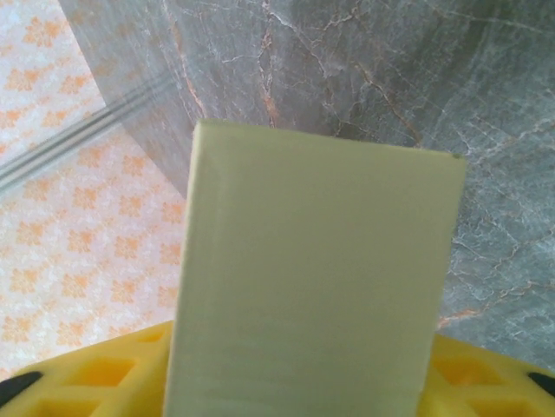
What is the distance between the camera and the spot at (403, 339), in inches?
2.3 inches.
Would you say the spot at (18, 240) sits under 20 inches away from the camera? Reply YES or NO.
NO.
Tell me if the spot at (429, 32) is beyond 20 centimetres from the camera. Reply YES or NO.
NO.
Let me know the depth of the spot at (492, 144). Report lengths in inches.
4.5 inches.
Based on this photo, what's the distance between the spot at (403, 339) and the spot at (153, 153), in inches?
26.1 inches.
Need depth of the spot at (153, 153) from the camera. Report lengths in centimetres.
65.2 centimetres.
